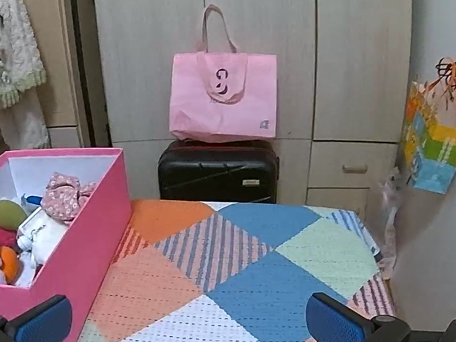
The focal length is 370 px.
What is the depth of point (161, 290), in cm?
41.6
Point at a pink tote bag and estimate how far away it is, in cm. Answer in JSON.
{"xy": [224, 95], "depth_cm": 102.9}
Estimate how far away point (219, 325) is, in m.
0.37
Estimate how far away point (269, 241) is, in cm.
48.5
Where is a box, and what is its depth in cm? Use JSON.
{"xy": [75, 269], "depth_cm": 35.0}
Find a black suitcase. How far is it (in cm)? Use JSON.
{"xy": [224, 172], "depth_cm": 103.8}
